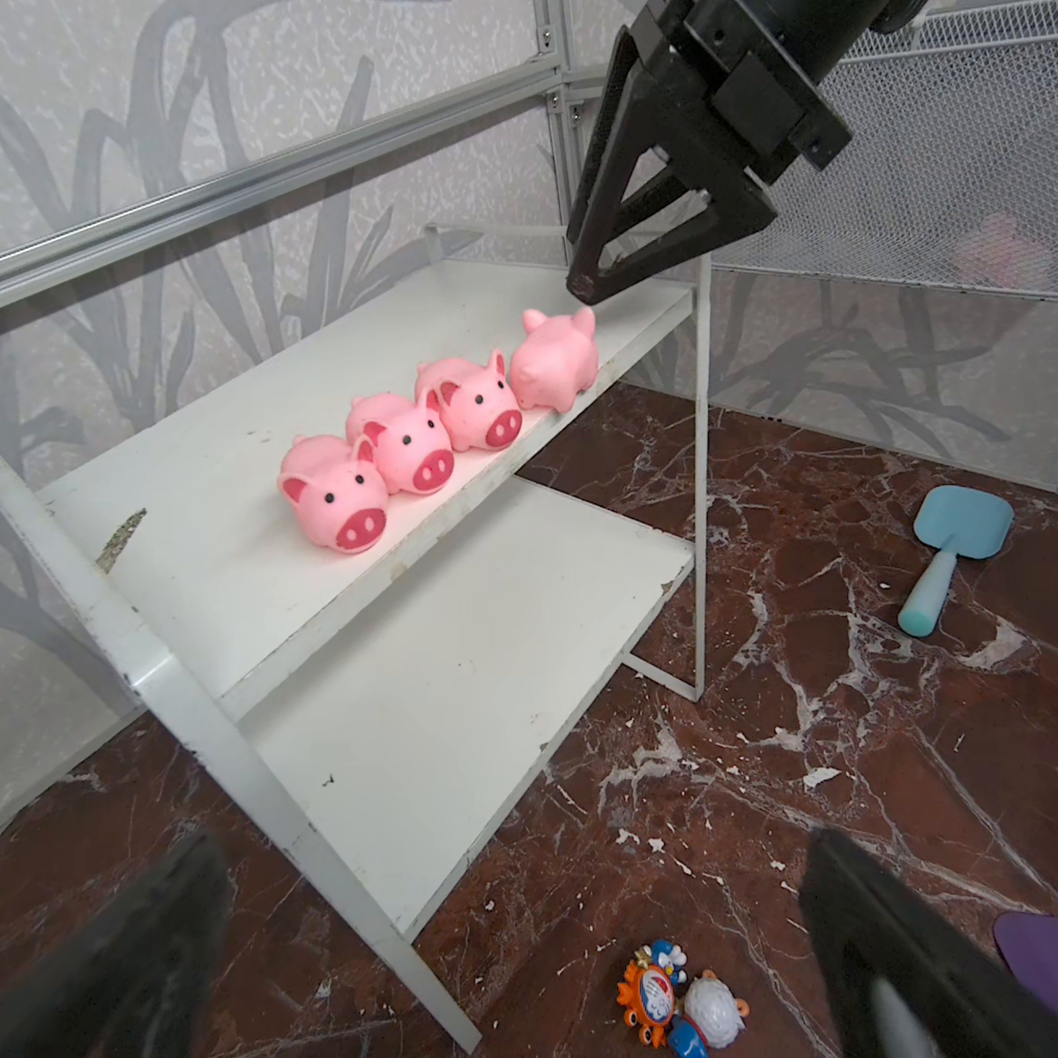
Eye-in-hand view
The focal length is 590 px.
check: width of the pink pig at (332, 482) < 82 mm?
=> yep
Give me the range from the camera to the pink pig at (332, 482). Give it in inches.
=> 7.5 in
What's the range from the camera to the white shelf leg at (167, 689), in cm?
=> 15.0 cm
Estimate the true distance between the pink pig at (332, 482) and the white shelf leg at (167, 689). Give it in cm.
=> 7.2 cm
